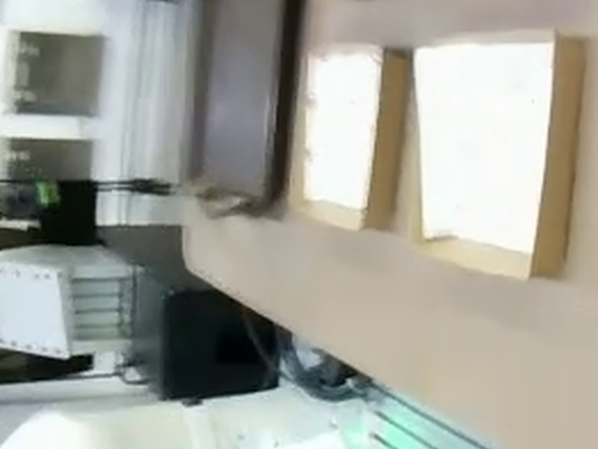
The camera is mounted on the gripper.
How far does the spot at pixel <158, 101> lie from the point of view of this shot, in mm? ~4328 mm
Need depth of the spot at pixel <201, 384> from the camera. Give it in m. ~1.758 m
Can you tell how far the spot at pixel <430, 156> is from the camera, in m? ~0.555 m
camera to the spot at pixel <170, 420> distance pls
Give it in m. ~0.944 m
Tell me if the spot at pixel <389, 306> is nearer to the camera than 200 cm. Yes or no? yes
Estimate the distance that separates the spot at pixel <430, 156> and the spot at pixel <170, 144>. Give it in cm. ~391.4 cm
